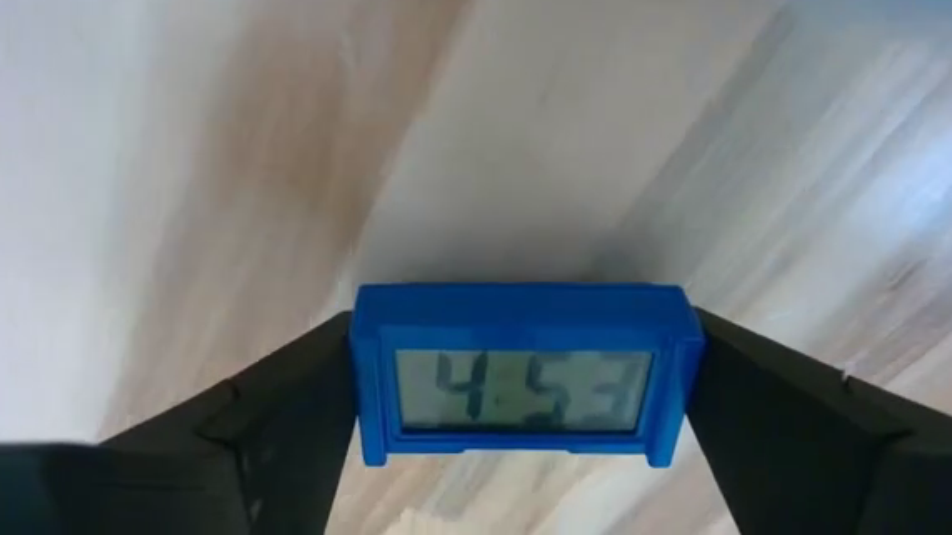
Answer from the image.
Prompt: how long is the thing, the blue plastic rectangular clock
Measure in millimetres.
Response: 59

